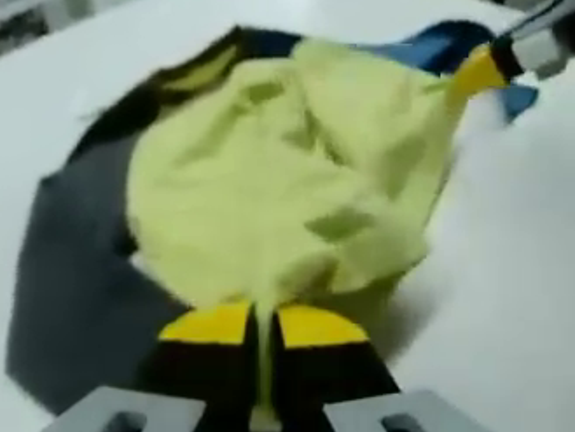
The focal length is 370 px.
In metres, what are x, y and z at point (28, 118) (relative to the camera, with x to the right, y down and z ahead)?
(-0.340, -0.115, 0.389)

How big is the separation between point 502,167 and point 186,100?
301 millimetres

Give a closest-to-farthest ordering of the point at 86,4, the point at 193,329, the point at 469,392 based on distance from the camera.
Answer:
the point at 193,329 → the point at 469,392 → the point at 86,4

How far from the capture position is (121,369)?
16.6 centimetres

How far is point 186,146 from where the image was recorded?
277 mm

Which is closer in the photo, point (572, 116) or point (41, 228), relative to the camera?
point (41, 228)

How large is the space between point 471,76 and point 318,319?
212mm

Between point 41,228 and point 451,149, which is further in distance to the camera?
point 451,149

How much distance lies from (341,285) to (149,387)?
8.8 cm

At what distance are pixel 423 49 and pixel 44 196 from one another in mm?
423

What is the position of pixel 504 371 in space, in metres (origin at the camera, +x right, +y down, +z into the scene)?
(0.109, 0.084, 0.154)

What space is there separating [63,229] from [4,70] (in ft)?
2.05

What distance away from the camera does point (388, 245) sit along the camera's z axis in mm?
155

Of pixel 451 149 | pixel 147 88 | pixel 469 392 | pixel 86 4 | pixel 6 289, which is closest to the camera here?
pixel 469 392

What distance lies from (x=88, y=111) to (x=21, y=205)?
0.16m

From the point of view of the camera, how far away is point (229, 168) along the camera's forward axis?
0.805 ft

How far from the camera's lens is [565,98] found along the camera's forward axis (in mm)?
314

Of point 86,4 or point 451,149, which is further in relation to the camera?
point 86,4

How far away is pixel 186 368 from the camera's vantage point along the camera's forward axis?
0.08 meters

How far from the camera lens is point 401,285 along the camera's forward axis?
0.20 metres

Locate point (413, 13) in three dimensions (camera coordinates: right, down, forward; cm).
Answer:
(21.8, -32.6, 52.6)

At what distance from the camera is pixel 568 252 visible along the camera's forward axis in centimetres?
19.3

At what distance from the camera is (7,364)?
16.1 cm
